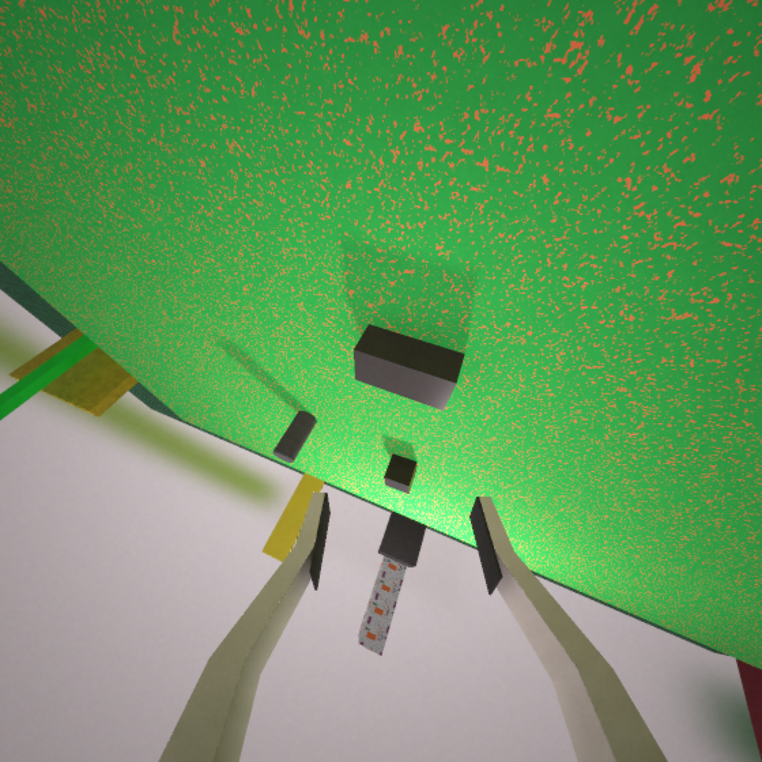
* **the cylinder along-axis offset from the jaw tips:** 0.194 m
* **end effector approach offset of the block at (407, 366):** 0.093 m
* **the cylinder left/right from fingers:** Left by 0.126 m
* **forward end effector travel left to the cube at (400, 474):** 0.170 m
